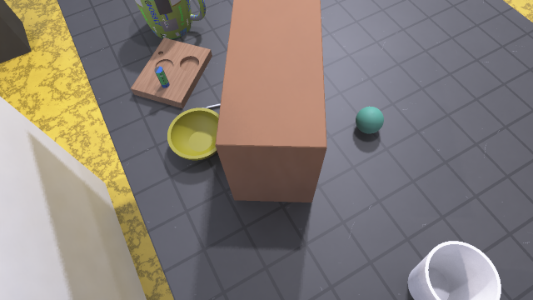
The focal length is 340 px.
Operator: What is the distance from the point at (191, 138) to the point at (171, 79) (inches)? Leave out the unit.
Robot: 4.4
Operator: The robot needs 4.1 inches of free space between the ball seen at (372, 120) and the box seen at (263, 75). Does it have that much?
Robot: No.
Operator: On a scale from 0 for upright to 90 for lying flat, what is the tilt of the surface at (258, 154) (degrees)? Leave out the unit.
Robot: 0
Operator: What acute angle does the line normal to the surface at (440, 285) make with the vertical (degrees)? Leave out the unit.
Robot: 0
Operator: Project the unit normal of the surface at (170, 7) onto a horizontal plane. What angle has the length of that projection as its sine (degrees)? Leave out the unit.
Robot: 88
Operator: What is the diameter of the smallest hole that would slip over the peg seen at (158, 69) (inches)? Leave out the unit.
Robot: 0.5
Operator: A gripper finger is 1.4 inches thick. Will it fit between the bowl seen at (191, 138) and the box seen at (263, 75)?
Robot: No.
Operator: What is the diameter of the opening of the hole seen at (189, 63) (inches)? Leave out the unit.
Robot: 1.3
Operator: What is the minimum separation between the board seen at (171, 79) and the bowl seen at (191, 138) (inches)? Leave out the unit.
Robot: 1.2
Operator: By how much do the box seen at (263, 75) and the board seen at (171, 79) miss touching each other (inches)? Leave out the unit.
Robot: 2.5
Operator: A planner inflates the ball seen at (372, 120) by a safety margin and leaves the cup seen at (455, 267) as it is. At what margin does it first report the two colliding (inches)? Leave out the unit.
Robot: 7.1
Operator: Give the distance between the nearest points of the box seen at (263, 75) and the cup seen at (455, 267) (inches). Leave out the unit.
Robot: 5.4
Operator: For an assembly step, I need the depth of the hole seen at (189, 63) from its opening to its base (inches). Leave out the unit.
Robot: 0.3
